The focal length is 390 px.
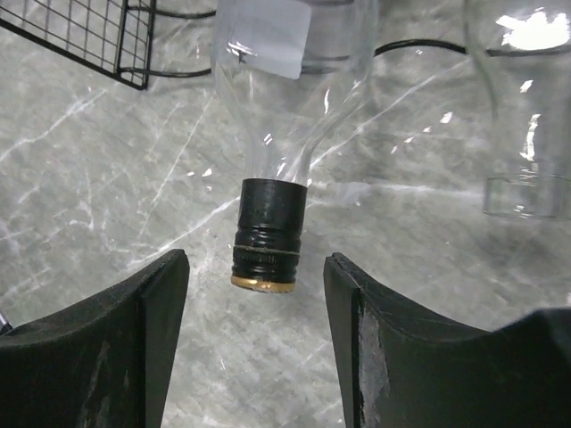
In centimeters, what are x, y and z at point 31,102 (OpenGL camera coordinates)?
(-21.0, 9.2, -30.9)

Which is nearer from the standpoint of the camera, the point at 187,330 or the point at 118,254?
the point at 187,330

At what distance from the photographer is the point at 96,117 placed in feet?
0.94

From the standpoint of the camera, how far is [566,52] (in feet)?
0.62

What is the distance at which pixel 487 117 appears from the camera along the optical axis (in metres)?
0.20

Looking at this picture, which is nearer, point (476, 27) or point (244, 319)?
point (476, 27)

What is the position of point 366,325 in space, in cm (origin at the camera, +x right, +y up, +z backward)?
(1.8, -2.5, -8.7)

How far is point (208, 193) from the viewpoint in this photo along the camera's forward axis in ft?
0.83

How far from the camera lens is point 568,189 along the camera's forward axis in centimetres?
18.8

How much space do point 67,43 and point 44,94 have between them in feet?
0.15

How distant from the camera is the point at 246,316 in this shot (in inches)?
9.43

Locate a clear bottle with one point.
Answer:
(292,80)

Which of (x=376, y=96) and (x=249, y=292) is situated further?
(x=249, y=292)

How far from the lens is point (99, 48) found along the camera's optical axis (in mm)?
287

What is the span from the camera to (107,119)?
0.925 feet

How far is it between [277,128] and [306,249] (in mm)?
83

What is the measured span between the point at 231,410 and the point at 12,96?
12.12 inches

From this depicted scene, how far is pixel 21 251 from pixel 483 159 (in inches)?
13.36
